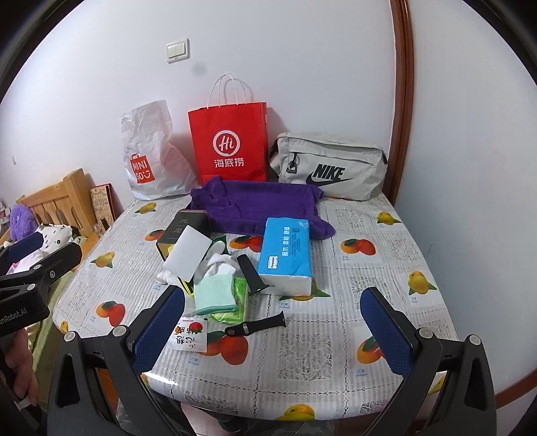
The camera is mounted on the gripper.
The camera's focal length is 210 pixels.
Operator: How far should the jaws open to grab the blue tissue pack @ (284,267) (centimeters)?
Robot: 8.4 cm
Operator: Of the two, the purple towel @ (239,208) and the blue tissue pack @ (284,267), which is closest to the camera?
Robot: The blue tissue pack
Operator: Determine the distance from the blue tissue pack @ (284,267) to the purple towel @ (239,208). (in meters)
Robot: 0.289 m
